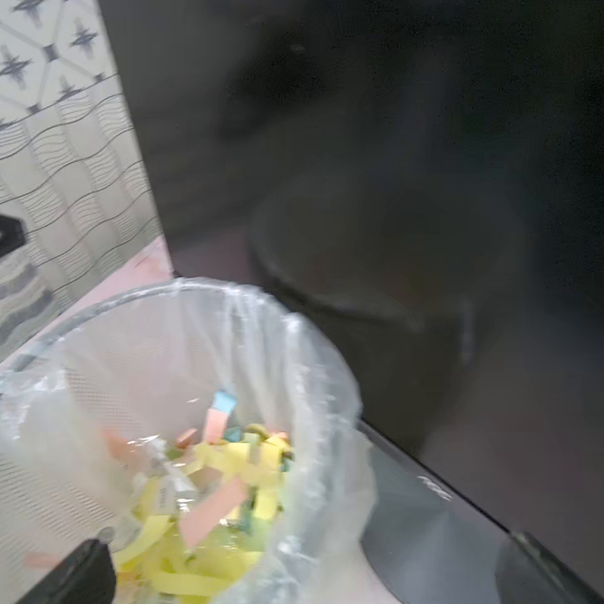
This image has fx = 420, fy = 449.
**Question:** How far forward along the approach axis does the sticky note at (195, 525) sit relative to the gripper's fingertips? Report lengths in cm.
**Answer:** 13.2 cm.

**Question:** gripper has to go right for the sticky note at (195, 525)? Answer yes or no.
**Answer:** no

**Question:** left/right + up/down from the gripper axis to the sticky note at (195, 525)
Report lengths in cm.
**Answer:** Left by 7.2 cm and down by 15.6 cm.

